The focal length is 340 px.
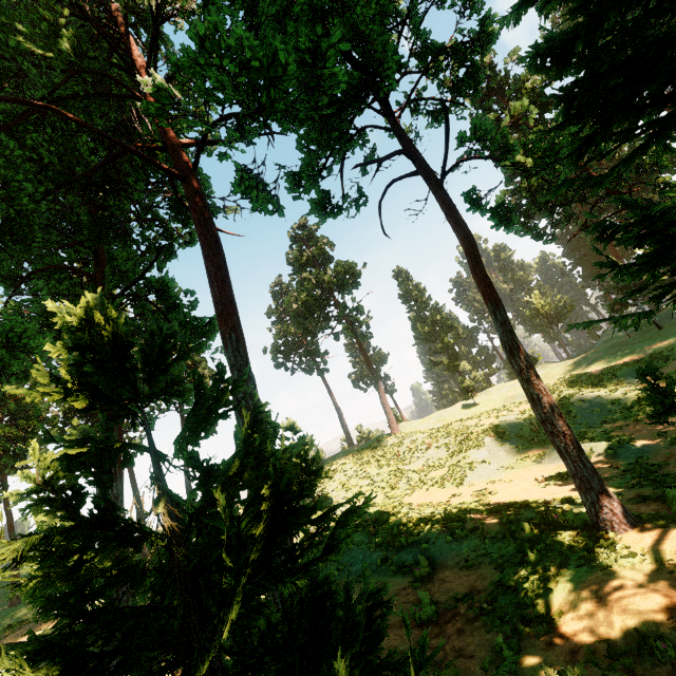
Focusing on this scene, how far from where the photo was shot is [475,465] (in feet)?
65.3

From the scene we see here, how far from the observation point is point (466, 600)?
326 inches

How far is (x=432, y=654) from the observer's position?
1799 mm

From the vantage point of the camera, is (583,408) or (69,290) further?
(583,408)

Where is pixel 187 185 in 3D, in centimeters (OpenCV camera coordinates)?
(-440, -447, 989)

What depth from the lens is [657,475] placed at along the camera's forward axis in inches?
466

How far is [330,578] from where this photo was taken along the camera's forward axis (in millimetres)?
3559

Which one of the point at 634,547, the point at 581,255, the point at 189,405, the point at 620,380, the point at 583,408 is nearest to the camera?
the point at 634,547

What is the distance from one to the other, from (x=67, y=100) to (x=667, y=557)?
19197 millimetres

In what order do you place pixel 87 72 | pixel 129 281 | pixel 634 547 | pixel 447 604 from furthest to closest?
pixel 129 281
pixel 87 72
pixel 447 604
pixel 634 547

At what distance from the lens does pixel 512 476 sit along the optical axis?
17.7m

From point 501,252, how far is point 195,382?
3341 inches

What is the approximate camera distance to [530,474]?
16.9 meters

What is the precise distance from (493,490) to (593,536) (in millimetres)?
8244

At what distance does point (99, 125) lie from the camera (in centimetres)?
1229

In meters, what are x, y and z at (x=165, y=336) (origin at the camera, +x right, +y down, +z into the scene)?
(-1.59, -0.01, 3.12)

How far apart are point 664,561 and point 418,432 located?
25.0 m

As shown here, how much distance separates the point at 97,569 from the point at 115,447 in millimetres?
885

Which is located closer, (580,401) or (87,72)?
(87,72)

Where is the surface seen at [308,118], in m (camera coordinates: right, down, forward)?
(-0.76, -5.73, 8.84)

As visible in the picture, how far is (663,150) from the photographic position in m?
4.95

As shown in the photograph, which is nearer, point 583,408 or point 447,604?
point 447,604

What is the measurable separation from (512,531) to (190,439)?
10676 millimetres
